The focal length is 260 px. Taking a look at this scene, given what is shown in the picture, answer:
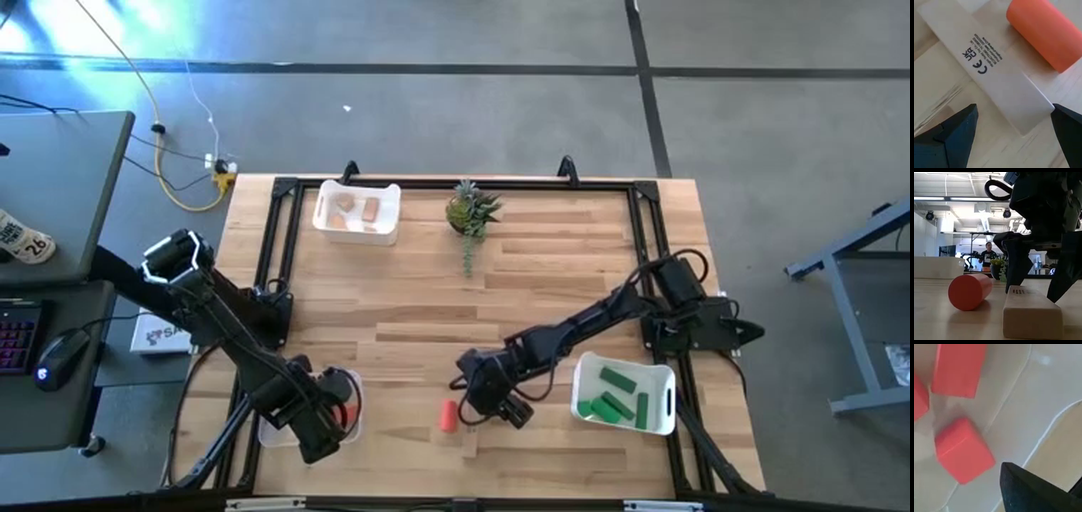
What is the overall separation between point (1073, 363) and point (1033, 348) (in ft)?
0.110

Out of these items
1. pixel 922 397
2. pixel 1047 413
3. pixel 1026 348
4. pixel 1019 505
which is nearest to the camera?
pixel 1019 505

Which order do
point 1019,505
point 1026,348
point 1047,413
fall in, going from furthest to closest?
point 1047,413
point 1026,348
point 1019,505

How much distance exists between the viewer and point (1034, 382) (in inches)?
7.97

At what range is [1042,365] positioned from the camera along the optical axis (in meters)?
0.199

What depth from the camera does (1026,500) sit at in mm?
86

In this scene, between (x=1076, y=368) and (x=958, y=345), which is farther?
(x=1076, y=368)

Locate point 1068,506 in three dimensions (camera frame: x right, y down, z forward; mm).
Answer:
(18, 21, 75)

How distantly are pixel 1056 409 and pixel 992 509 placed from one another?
10.5 centimetres

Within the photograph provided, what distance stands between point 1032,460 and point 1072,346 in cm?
9.4

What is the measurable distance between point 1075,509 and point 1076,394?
155 mm

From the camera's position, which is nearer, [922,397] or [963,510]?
[922,397]

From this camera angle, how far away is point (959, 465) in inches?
6.88

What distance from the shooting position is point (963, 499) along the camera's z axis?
0.230 metres

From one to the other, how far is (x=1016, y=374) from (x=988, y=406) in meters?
0.030

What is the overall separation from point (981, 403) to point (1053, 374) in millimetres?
56

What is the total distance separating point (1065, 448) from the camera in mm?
236

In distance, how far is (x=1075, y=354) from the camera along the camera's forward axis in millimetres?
203

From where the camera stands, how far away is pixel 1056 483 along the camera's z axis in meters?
0.250

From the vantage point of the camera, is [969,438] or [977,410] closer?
[969,438]

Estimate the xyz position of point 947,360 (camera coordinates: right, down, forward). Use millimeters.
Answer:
(-31, -41, 156)

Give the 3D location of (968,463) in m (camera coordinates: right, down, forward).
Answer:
(-0.020, 0.024, 0.175)

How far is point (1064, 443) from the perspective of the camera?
23.4 cm
